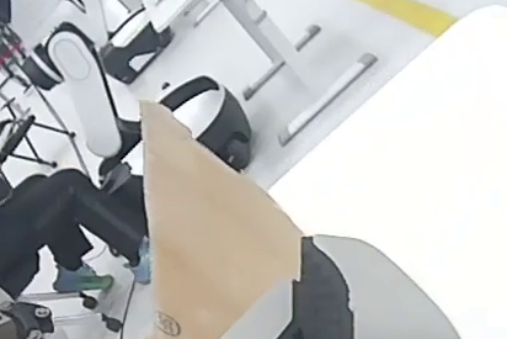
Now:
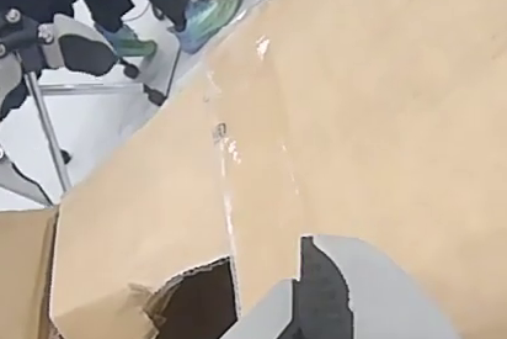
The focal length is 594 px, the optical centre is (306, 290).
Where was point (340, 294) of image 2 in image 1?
on the gripper
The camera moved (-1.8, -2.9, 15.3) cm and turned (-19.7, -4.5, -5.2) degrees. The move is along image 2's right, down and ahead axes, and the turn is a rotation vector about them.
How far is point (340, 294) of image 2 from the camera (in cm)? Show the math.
Match in image 1: it moves with the camera, so can't triangulate
Depth ≈ 10.2 cm
